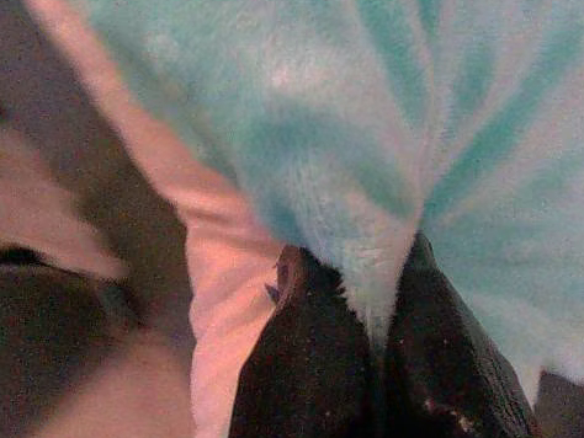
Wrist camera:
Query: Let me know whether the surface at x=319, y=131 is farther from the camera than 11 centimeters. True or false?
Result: False.
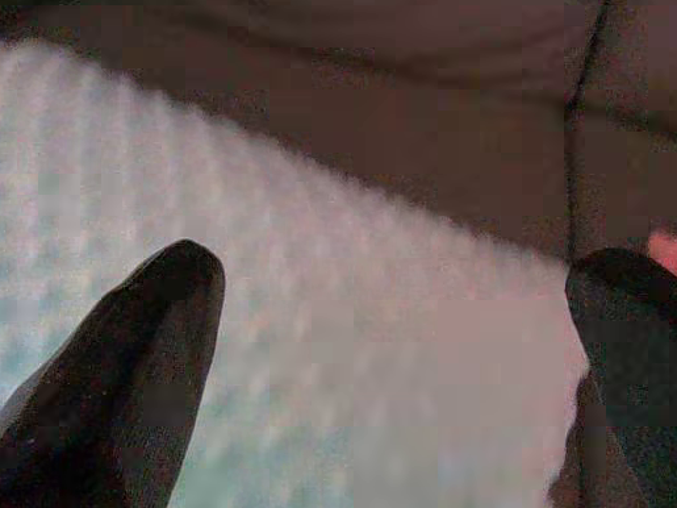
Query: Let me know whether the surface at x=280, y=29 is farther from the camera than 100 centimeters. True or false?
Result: False.
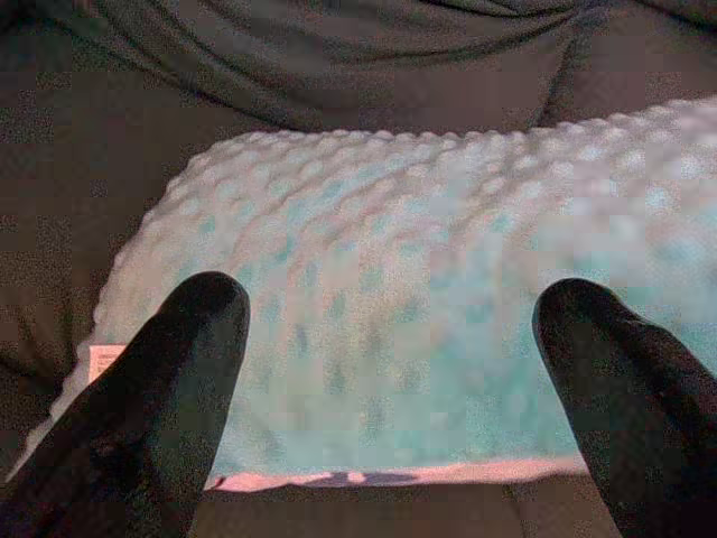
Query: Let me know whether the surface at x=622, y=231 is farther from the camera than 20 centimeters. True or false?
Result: False.
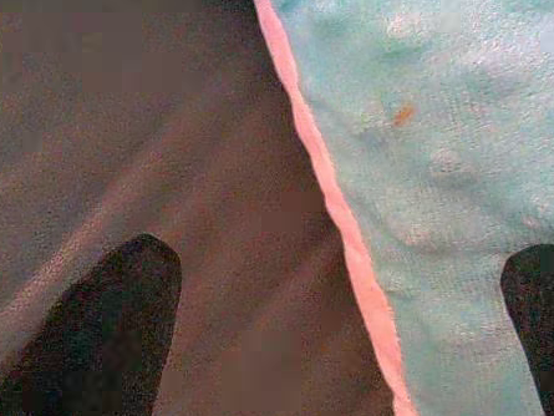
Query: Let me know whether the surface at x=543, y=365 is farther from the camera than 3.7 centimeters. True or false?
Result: True.
